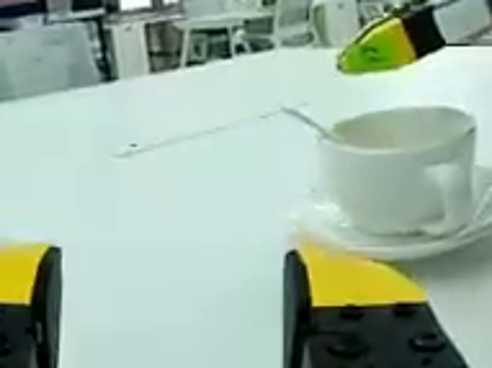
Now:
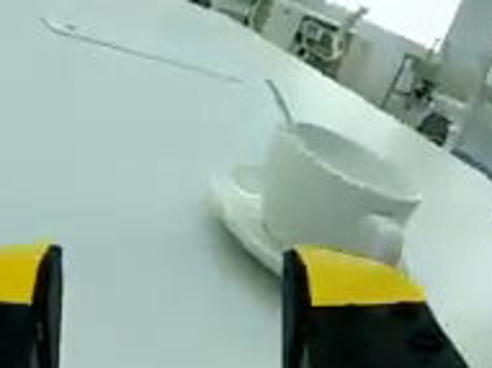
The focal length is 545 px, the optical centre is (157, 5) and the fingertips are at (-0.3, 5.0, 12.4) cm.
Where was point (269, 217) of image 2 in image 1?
[353, 216]
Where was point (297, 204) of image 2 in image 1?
[366, 193]
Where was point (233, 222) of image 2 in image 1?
[325, 238]
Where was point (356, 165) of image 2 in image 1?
[402, 131]
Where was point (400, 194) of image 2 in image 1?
[449, 135]
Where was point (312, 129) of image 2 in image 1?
[352, 122]
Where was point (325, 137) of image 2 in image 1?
[365, 123]
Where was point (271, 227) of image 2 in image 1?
[353, 225]
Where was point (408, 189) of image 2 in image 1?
[462, 122]
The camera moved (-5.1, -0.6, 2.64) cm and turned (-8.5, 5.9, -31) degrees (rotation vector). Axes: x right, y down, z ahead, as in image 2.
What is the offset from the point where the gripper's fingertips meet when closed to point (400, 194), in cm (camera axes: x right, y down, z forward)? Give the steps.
In image 1: (449, 135)
Lens distortion: noticeable, but triangulation still works here
With the camera's turn undone = (449, 135) rotated by (8.5, -5.9, 31) degrees = (295, 158)
Disparity in x = 295 - 400 = -105 px
Pixels from centre = 295 - 157 = 138 px
Depth = (focal length * move right - pixels from centre * move ahead) / disparity = (545 * (-5.1) - 138 * 2.64) / (-105) = (-2779.5 - 364.32) / (-105) = -3143.82 / (-105) = 29.9 cm
Right of the camera ~ 15.1 cm
Down from the camera ~ 11.7 cm
Offset = (right, down, depth) - fingertips = (15.1, 11.7, 29.9) - (-0.3, 5.0, 12.4) = (15.4, 6.7, 17.5) cm
Would the fingertips close on that exact spot? no
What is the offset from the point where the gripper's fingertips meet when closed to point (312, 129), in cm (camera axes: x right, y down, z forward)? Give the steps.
In image 1: (352, 122)
Lens distortion: noticeable, but triangulation still works here
With the camera's turn undone = (352, 122) rotated by (8.5, -5.9, 31) degrees = (227, 105)
Disparity in x = 227 - 312 = -85 px
Pixels from centre = 227 - 157 = 70 px
Depth = (focal length * move right - pixels from centre * move ahead) / disparity = (545 * (-5.1) - 70 * 2.64) / (-85) = (-2779.5 - 184.8) / (-85) = -2964.3 / (-85) = 34.9 cm
Right of the camera ~ 10.4 cm
Down from the camera ~ 8.3 cm
Offset = (right, down, depth) - fingertips = (10.4, 8.3, 34.9) - (-0.3, 5.0, 12.4) = (10.7, 3.3, 22.5) cm
Would the fingertips close on that exact spot? no
